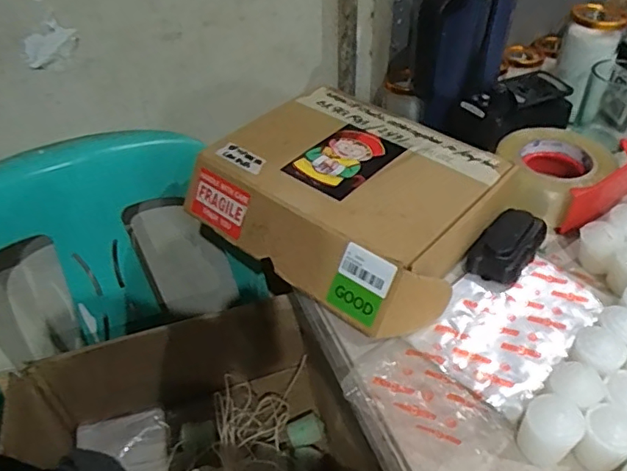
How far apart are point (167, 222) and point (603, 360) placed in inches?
22.17

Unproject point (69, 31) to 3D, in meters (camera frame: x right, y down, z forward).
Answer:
(-0.251, -0.210, 0.551)

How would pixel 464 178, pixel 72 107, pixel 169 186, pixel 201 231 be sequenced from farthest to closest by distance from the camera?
pixel 201 231
pixel 169 186
pixel 72 107
pixel 464 178

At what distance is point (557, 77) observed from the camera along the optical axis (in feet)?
2.418

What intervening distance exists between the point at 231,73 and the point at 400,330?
0.395 metres

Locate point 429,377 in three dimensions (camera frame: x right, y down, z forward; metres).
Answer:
(0.093, 0.114, 0.429)

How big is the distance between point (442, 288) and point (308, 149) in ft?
0.675

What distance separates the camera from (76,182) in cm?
63.8

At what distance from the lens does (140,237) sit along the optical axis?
75.9 centimetres

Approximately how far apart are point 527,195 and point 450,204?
133mm

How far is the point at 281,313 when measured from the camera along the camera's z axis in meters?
0.724

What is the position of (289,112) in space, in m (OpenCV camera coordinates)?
(-0.028, -0.141, 0.618)

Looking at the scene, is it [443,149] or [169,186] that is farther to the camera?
[169,186]

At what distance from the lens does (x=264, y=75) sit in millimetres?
692

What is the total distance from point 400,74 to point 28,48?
0.436 metres

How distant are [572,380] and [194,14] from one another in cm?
52.3

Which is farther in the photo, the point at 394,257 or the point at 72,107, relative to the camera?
the point at 72,107

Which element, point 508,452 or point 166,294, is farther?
point 166,294

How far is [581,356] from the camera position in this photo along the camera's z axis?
43.1 centimetres

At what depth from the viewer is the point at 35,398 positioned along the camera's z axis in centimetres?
68.5

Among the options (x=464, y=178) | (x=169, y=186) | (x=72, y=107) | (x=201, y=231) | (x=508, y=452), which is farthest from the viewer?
(x=201, y=231)

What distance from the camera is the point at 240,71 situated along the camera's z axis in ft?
2.217

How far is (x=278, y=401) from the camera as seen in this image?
0.759m
